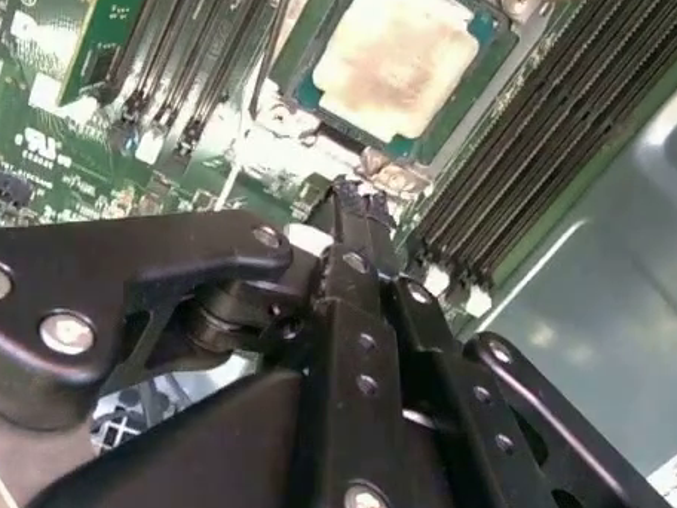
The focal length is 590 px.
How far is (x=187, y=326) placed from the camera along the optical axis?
10.8cm

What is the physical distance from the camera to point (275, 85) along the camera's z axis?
0.20m

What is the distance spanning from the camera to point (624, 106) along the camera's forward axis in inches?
8.04

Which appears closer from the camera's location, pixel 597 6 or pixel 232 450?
pixel 232 450

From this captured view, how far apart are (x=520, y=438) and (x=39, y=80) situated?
186mm

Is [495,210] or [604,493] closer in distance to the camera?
[604,493]

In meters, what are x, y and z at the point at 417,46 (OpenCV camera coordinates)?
(0.025, -0.065, 0.186)

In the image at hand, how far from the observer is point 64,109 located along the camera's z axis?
0.20 m

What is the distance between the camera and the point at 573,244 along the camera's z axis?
0.22 metres

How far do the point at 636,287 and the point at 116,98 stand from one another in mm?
178

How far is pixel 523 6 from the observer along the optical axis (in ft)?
0.60

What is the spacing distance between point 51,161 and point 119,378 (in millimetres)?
146

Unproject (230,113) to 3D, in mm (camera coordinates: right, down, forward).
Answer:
(-37, -48, 202)

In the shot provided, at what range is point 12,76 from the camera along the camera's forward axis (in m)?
0.19

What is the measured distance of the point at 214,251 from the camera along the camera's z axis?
9.9 cm

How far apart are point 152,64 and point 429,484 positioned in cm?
16.1

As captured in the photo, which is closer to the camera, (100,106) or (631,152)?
(100,106)

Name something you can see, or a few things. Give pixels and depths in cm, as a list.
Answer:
- cpu (395, 49): 18.6 cm
